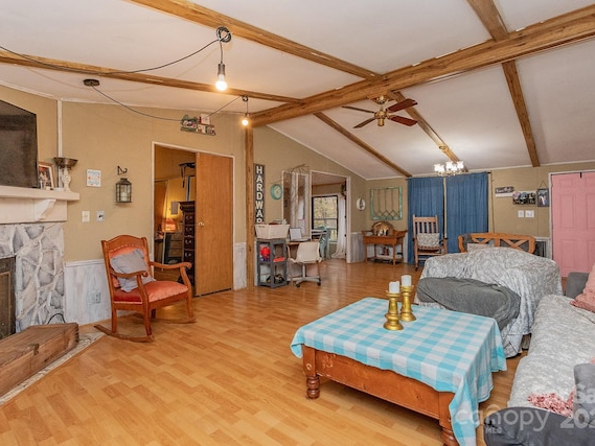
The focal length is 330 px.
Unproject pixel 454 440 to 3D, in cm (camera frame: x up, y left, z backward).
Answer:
(-105, -76, -159)

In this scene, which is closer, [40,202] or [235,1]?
[235,1]

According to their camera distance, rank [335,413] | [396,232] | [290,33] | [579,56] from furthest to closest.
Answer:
[396,232], [579,56], [290,33], [335,413]

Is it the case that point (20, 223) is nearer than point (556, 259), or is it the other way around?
point (20, 223)

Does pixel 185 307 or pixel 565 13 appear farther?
pixel 185 307

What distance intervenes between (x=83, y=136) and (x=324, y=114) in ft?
11.0

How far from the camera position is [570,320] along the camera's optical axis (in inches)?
81.8

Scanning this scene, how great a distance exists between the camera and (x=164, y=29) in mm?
2460

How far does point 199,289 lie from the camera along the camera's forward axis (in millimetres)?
4872

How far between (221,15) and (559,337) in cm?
297

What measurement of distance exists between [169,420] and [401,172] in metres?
7.10

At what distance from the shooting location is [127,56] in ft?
9.24

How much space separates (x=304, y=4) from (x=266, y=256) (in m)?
3.85

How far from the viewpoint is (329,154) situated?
279 inches

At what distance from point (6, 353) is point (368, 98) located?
14.2ft

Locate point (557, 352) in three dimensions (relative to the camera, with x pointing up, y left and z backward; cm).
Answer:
(-65, -131, -165)

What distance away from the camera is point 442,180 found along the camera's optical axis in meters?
7.54

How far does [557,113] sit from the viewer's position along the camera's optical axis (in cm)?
437

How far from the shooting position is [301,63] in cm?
334

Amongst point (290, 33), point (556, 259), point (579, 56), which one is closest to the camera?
point (290, 33)

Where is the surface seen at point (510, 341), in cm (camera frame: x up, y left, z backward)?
(-98, -177, -273)

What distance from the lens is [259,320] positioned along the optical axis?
377 centimetres

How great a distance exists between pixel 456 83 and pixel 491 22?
1.27 metres
